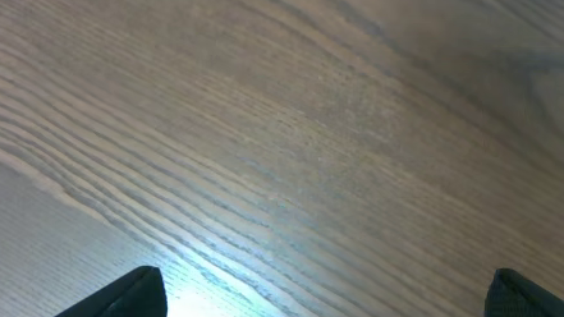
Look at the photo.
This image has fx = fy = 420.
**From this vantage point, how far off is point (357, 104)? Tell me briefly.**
About 319 millimetres.

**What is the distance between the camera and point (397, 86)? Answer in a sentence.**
I'd say 316 millimetres.

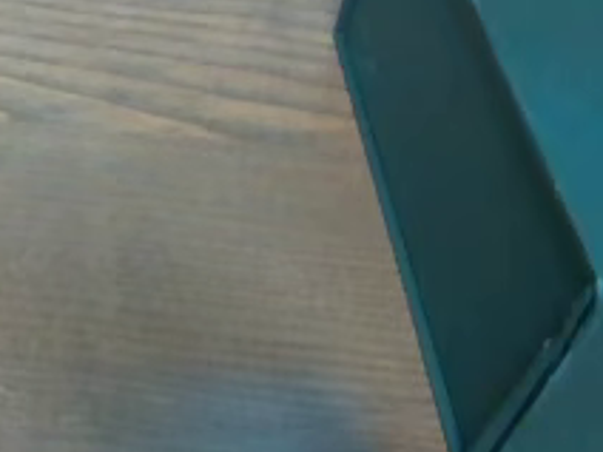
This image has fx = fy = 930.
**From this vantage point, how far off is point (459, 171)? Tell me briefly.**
About 255 millimetres.

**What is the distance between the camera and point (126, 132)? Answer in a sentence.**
I'd say 310 millimetres.

